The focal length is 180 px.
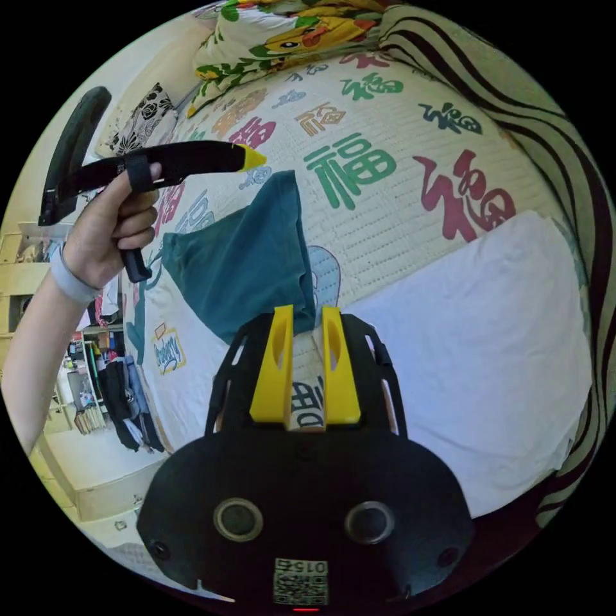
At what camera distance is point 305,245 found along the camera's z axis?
161 millimetres

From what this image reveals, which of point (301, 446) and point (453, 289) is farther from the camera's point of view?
point (453, 289)

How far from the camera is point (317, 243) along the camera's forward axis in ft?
0.51

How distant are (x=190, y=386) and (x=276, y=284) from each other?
0.817 feet

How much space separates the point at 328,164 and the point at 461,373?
0.732 feet

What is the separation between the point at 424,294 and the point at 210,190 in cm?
32.1

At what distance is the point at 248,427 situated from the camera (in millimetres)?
55

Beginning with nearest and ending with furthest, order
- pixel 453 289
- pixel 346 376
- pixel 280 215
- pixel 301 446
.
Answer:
pixel 301 446, pixel 346 376, pixel 453 289, pixel 280 215

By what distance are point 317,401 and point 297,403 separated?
2.3 centimetres

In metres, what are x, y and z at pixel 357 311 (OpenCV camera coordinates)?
(0.038, 0.000, 0.136)

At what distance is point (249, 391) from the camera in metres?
0.07

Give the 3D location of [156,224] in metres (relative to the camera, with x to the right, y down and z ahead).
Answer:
(-0.388, -0.223, 0.335)

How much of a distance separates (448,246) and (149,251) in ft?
1.92

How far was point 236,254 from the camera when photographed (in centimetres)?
18.5

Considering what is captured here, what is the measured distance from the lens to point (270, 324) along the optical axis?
0.10m

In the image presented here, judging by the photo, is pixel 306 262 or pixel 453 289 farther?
pixel 306 262

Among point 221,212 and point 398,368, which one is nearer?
point 398,368

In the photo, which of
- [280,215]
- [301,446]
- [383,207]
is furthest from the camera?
[280,215]

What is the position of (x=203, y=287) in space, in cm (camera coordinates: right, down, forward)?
(-13.7, -3.1, 21.4)

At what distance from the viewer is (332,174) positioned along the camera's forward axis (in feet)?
0.49

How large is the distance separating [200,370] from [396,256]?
0.955 feet

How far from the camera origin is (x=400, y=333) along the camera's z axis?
12.2cm

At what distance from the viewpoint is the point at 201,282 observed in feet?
0.71
